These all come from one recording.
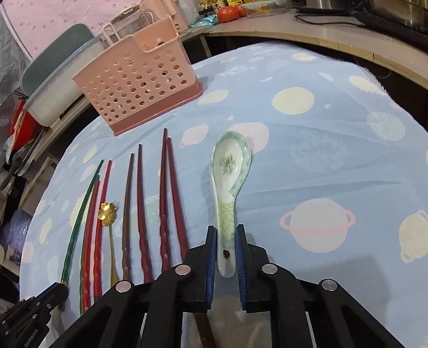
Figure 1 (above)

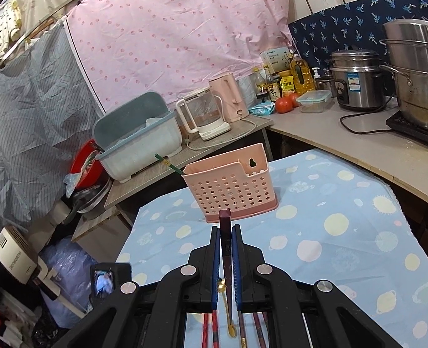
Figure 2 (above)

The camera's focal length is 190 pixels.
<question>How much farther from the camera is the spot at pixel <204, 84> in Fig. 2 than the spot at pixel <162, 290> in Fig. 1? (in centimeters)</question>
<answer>95.8</answer>
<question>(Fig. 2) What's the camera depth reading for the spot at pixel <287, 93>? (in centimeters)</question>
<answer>97.9</answer>
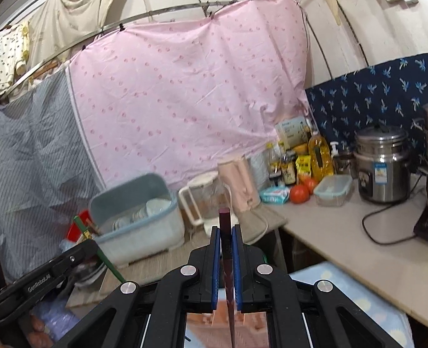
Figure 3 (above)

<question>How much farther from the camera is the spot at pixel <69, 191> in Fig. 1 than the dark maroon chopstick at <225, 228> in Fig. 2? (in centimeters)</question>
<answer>16.9</answer>
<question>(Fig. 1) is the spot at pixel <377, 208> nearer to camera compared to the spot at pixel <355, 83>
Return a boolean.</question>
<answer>True</answer>
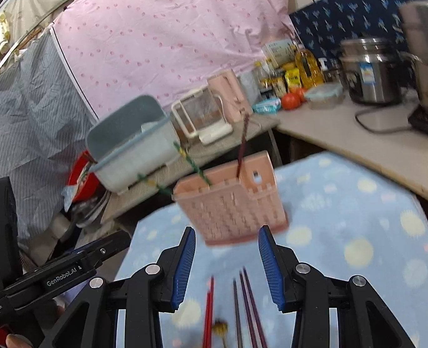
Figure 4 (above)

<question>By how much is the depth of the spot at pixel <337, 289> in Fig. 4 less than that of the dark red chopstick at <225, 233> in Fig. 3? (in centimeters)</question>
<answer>5.7</answer>
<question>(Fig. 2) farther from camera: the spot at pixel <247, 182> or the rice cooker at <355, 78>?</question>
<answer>rice cooker at <355, 78></answer>
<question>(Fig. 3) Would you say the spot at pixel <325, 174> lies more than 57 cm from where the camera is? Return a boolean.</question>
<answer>True</answer>
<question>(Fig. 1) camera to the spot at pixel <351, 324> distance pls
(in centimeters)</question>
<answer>3.9</answer>
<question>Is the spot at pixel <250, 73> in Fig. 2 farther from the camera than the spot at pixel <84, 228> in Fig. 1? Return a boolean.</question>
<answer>True</answer>
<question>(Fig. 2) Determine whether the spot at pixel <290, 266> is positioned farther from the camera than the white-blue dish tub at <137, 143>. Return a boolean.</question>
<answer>False</answer>
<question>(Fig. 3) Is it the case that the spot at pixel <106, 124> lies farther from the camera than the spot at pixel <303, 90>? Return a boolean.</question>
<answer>False</answer>
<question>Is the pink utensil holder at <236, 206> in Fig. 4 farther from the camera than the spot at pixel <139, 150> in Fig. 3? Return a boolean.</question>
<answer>False</answer>
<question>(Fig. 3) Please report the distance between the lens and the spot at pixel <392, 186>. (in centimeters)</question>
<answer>45.8</answer>
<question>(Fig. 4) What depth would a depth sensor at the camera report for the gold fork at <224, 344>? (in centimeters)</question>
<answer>20.8</answer>
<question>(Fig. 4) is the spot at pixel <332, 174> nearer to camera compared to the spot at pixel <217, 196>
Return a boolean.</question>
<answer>False</answer>
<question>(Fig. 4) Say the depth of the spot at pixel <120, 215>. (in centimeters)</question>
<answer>72.8</answer>
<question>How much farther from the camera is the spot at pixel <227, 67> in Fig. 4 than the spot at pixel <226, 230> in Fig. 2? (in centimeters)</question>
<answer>82.9</answer>
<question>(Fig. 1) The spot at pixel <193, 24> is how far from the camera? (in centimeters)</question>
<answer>70.3</answer>
